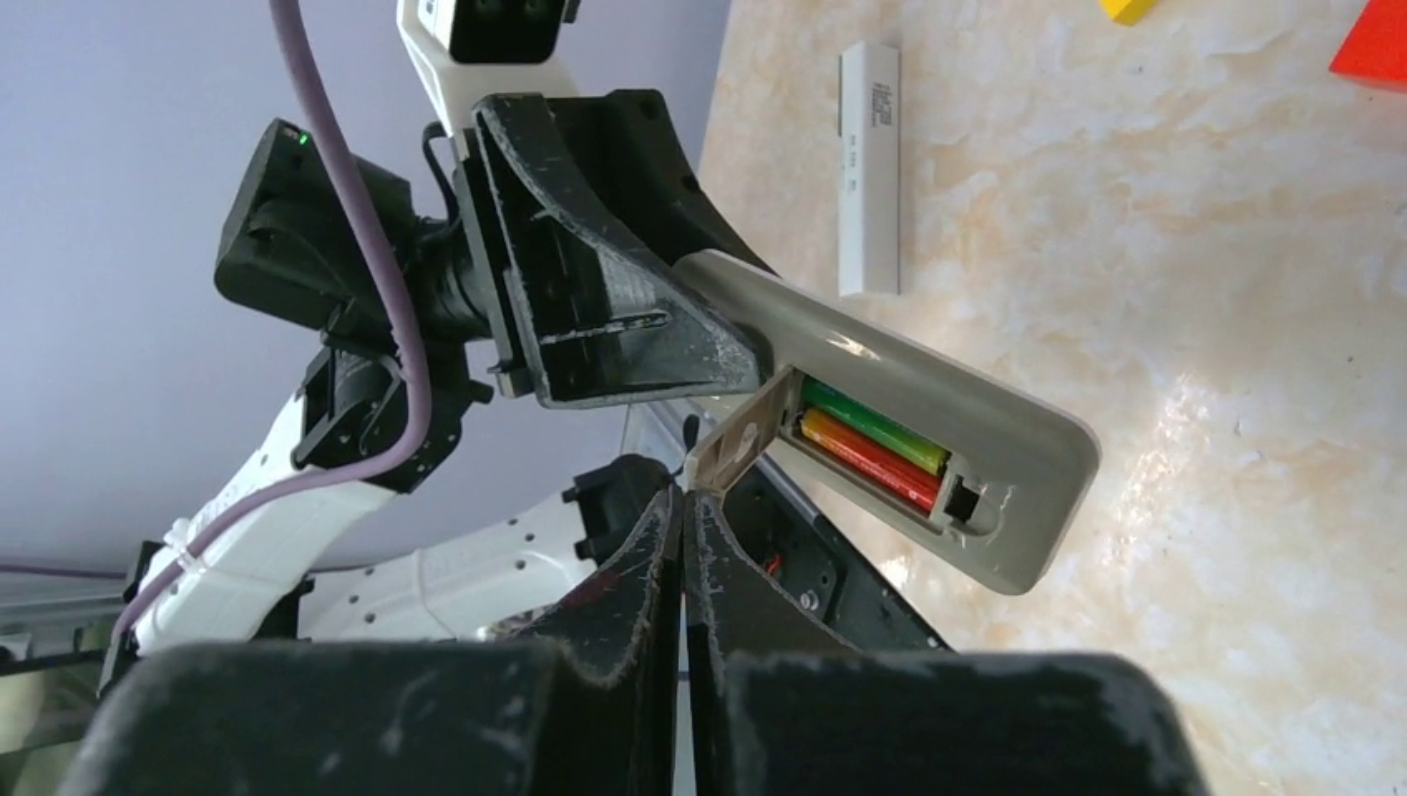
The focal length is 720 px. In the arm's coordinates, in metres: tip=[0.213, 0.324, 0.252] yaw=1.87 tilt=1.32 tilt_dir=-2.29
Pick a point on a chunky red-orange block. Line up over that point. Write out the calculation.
Chunky red-orange block: pixel (1369, 62)
Where the gripper would land: (915, 498)
Gap right in the image ≈ 0.044 m
Gap up in the image ≈ 0.131 m
Image right, in the arm's axes = (cos(yaw), sin(yaw)) = (cos(1.87), sin(1.87)) = (-0.295, 0.956)
Image up, in the arm's axes = (-sin(yaw), cos(yaw)) = (-0.956, -0.295)
Move = gap right × image right + gap up × image up = 0.044 × (-0.295, 0.956) + 0.131 × (-0.956, -0.295) = (-0.138, 0.003) m
Target = tip + move = (0.213, 0.324) + (-0.138, 0.003) = (0.075, 0.327) m
Length of the move = √((-0.138)² + 0.003²) = 0.138 m
Lined up before the move (within 0.02 m)? 0.138 ≥ 0.02, so no
